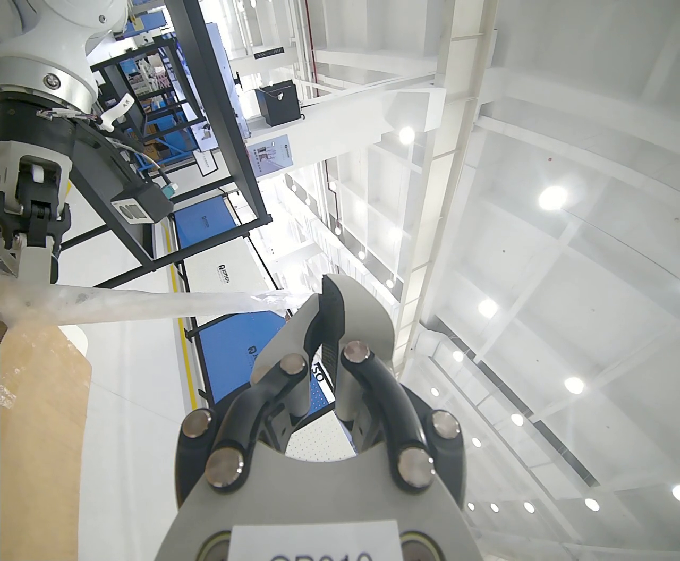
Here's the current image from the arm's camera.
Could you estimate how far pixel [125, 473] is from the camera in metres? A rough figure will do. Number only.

1.2

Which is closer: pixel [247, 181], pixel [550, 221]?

pixel [247, 181]

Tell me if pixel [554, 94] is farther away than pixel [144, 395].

yes

